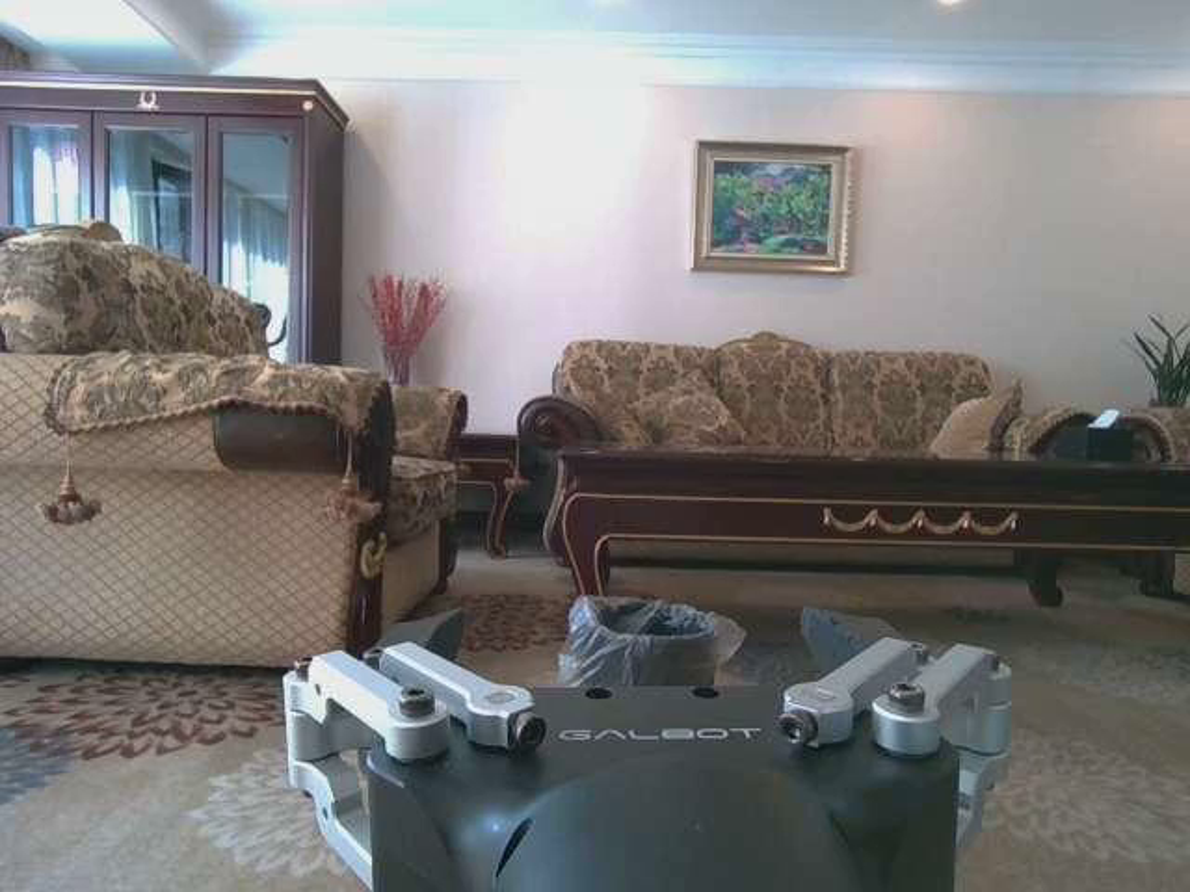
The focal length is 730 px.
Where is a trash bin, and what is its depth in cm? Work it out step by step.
Position in the image: (625, 640)
Opposite edges: (568, 641), (742, 641)
Size in pixels = 742 - 568 = 174 px
Actual size ≈ 27.4 cm
Distance = focal length * actual size / size in pixels = 730 * 27.4 / 174 = 115.0 cm
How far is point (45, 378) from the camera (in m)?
1.326
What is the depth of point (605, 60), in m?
3.584
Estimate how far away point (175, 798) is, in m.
1.046
